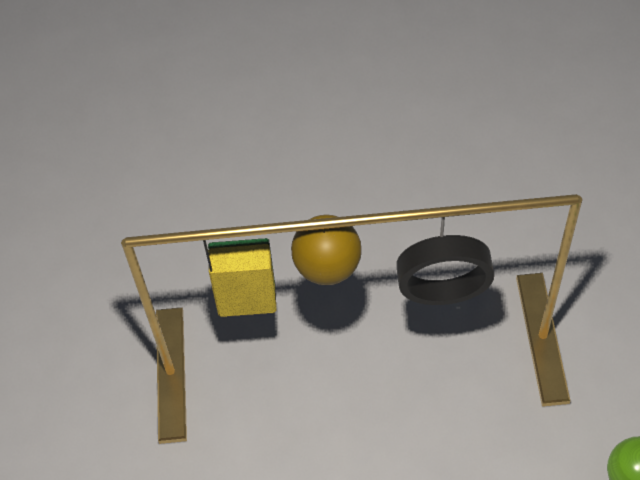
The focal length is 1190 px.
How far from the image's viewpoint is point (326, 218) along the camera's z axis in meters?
1.082

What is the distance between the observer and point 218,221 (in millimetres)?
1425

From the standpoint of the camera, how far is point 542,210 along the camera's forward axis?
1414mm

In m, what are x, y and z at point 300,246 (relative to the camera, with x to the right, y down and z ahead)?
(-0.018, 0.006, 1.103)

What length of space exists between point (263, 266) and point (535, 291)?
1.192 ft

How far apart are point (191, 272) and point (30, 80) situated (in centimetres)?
37.4

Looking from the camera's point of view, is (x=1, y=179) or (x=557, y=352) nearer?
(x=557, y=352)

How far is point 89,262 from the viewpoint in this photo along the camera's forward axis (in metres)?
1.403

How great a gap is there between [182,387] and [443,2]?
646mm

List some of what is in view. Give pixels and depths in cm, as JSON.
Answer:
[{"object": "sponge", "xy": [242, 277], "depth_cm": 114.8}]

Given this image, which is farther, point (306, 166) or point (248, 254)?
point (306, 166)

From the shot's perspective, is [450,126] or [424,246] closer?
[424,246]

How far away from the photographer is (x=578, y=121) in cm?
148.1

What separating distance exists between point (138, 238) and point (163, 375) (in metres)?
0.274

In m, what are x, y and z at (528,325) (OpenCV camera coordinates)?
(0.231, 0.095, 1.321)

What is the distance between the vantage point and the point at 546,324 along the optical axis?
1.282 m

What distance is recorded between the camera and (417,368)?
1.312 meters

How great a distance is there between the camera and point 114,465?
1.267 meters
